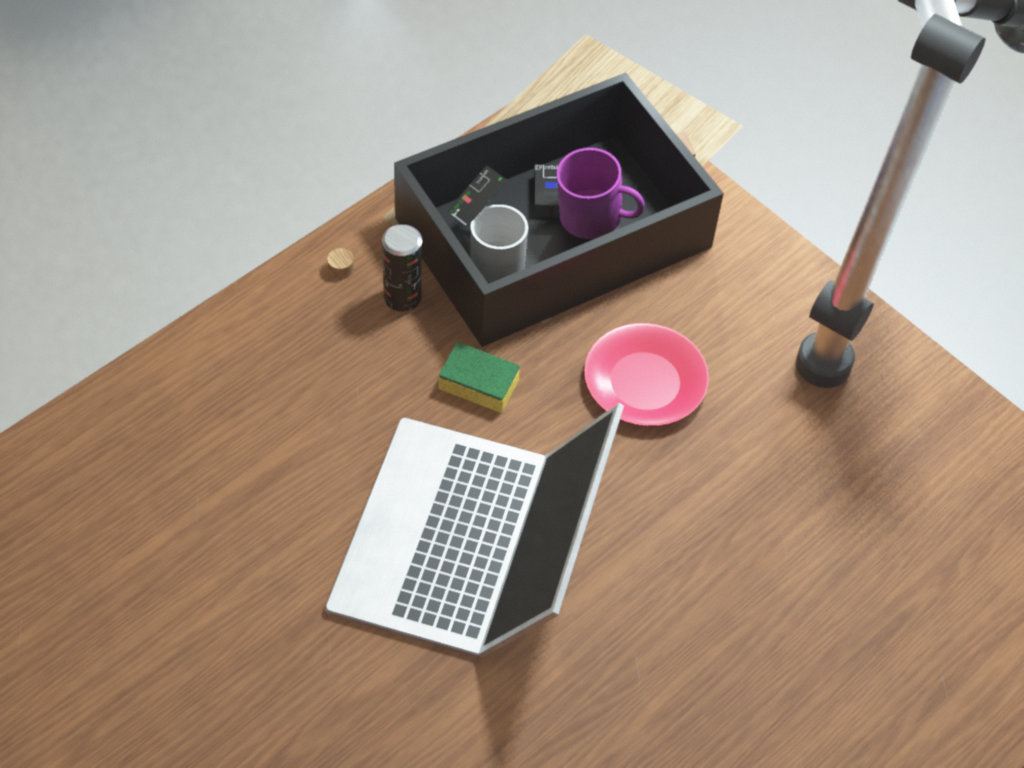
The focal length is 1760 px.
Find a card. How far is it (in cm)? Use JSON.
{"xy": [477, 196], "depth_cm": 245.5}
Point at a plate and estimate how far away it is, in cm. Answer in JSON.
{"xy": [647, 373], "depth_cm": 240.4}
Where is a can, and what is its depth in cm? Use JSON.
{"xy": [402, 268], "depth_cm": 236.5}
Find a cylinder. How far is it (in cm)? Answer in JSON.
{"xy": [340, 263], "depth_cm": 246.3}
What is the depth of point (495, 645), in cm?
211.4
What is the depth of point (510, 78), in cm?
357.1
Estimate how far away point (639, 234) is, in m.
2.408
